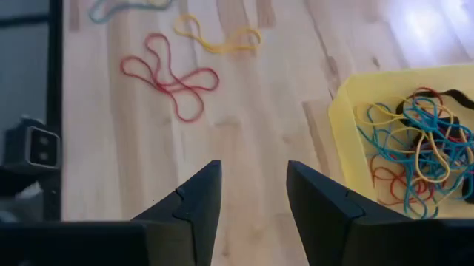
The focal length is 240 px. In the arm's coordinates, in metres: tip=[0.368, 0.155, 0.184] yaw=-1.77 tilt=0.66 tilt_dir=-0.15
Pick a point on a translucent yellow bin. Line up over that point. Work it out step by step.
Translucent yellow bin: pixel (371, 88)
Spot straight below the gripper: (250, 193)
Gap right in the picture: about 0.151 m
Gap up in the picture: about 0.126 m
Picture right, in the arm's axes = (cos(yaw), sin(yaw)) = (cos(-1.77), sin(-1.77)) = (-0.198, -0.980)
Picture up, in the arm's axes = (-sin(yaw), cos(yaw)) = (0.980, -0.198)
Move = gap right * picture right + gap up * picture up = 0.151 * (-0.198, -0.980) + 0.126 * (0.980, -0.198) = (0.094, -0.173) m
Target = tip + move = (0.368, 0.155) + (0.094, -0.173) = (0.462, -0.018) m
Distance to move = sqrt(0.094^2 + (-0.173)^2) = 0.197 m
Already lined up (within 0.02 m)? 0.197 >= 0.02, so no
